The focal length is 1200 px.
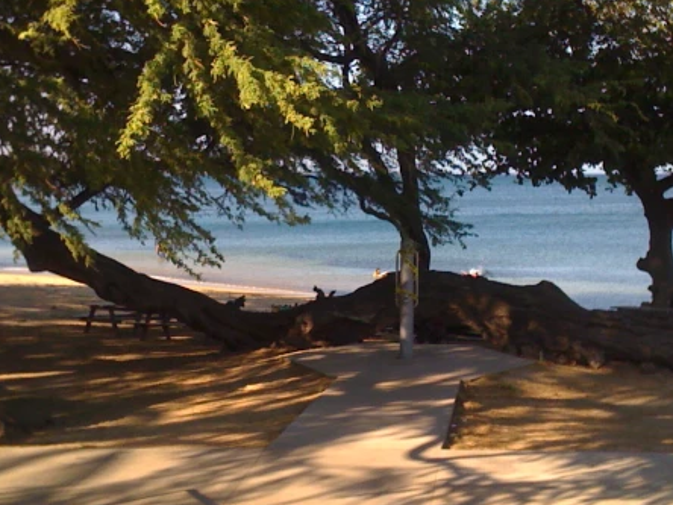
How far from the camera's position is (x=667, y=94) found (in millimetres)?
19502

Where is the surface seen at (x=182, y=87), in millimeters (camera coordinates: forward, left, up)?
(10246, 1323, 1420)

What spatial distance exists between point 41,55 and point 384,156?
6.69 m

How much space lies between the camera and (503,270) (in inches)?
1968

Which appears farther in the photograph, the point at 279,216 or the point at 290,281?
the point at 290,281

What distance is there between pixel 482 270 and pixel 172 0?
125 feet

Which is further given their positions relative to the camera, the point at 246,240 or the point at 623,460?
the point at 246,240

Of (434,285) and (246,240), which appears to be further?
(246,240)

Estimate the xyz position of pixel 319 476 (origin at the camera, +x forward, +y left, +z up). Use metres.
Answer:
(9.98, 0.15, -1.85)

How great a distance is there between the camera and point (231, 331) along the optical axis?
1802cm

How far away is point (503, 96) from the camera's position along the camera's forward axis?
58.0 feet

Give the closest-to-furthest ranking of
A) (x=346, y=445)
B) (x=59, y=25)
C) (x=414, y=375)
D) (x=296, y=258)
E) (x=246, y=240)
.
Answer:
(x=59, y=25), (x=346, y=445), (x=414, y=375), (x=296, y=258), (x=246, y=240)

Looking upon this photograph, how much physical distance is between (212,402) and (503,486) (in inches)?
199

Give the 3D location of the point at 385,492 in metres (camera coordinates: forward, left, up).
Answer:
(9.55, -0.39, -1.89)

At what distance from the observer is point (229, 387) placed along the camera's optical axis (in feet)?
48.9

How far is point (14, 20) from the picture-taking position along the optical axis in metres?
11.5

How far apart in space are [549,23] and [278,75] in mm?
11462

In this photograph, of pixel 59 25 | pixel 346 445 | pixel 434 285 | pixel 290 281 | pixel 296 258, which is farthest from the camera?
pixel 296 258

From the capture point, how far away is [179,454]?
10.7 metres

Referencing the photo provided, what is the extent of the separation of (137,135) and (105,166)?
516 millimetres

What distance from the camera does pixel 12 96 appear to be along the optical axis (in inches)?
387

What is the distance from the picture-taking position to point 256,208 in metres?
11.7

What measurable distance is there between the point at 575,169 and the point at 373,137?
9.68 meters
